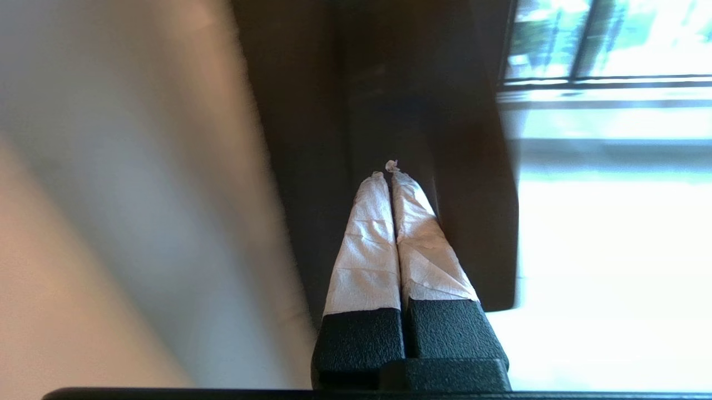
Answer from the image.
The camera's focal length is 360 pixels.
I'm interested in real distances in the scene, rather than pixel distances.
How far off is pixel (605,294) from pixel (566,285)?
12 cm.
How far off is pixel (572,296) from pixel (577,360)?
22 cm.
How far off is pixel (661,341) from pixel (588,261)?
32 cm.
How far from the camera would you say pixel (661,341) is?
107 cm.
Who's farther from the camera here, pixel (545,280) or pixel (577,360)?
Pixel (545,280).
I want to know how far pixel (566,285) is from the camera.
124 cm.
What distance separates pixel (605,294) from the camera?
120 cm.
